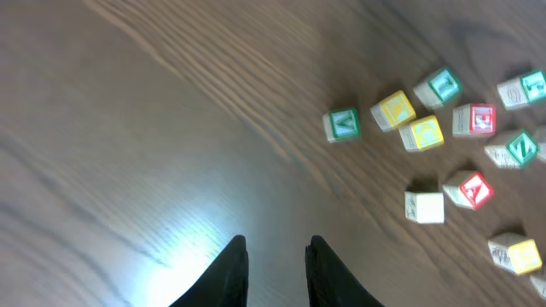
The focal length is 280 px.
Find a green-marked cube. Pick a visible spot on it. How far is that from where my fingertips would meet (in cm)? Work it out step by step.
Where the fingertips would meet: at (272, 252), depth ≈ 9.5 cm
Green-marked cube: at (342, 123), depth ≈ 29.6 cm
Forward = object depth - fingertip depth = 29.6 - 9.5 = 20.1 cm
Right of the fingertips ≈ 7.3 cm
Down from the fingertips ≈ -6.7 cm
Distance = sqrt(forward^2 + right^2 + down^2) = sqrt(20.1^2 + 7.3^2 + (-6.7)^2) = 22.4 cm
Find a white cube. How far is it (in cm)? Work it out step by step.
Pixel: (423, 203)
Edge pixels: (424, 193), (424, 223)
Apparent span = 223 - 193 = 30 px
Physical span ≈ 3.2 cm
Distance from the camera = focal length * physical span / apparent span = 280 * 3.2 / 30 = 29.9 cm
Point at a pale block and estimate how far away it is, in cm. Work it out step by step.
Pixel: (438, 89)
Edge pixels: (428, 76), (447, 102)
Apparent span = sqrt((447 - 428)^2 + (102 - 76)^2) = 32 px
Physical span ≈ 3.5 cm
Distance from the camera = focal length * physical span / apparent span = 280 * 3.5 / 32 = 30.6 cm
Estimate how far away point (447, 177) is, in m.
0.327
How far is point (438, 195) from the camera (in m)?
0.295
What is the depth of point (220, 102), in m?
0.325
